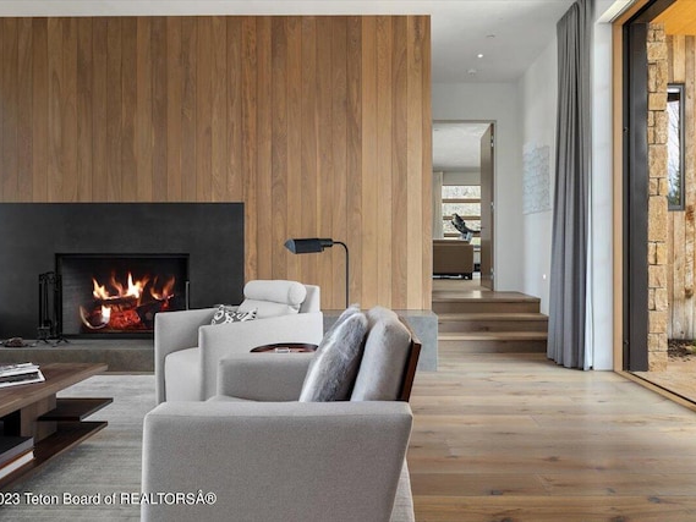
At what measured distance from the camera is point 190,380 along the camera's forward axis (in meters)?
3.60

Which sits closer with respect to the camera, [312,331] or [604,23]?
[312,331]

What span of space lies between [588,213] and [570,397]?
1.72 m

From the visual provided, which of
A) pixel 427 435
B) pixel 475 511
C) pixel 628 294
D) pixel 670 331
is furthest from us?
pixel 670 331

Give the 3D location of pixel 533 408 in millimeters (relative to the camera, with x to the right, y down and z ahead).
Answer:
(1186, 944, 4003)

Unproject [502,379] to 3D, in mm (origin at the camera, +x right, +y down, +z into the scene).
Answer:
(1206, 928, 4917)

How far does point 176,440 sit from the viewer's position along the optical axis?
1.61 m

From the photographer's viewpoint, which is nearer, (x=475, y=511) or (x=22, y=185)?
(x=475, y=511)

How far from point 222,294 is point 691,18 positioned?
491 cm

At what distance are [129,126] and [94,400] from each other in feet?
9.70

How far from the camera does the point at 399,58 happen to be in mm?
5618

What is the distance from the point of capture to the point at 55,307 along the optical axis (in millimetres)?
5653

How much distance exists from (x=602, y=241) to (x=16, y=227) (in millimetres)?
5064

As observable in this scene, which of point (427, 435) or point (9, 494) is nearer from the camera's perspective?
point (9, 494)

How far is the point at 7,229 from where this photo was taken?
18.6 ft

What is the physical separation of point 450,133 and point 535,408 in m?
7.78

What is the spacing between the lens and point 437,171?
16.5 m

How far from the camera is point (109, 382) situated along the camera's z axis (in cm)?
491

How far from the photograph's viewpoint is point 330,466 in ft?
5.40

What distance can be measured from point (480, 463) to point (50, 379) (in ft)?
6.79

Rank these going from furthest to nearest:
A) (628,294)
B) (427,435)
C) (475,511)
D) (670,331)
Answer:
1. (670,331)
2. (628,294)
3. (427,435)
4. (475,511)

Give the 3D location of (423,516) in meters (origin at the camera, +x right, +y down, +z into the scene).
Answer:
(0.28, 0.96, 2.36)

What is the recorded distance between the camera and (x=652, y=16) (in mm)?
4919
